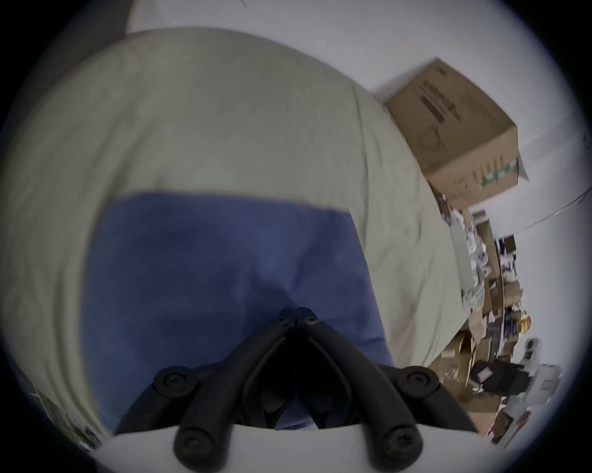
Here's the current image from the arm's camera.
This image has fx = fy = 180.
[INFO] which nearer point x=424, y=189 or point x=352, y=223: Point x=352, y=223.
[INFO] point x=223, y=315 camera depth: 12 cm.
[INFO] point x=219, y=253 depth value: 13 cm.
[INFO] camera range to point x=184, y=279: 12 cm.
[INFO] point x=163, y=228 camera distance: 11 cm.
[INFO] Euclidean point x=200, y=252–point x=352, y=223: 17 cm.
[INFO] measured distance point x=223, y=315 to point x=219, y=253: 5 cm.
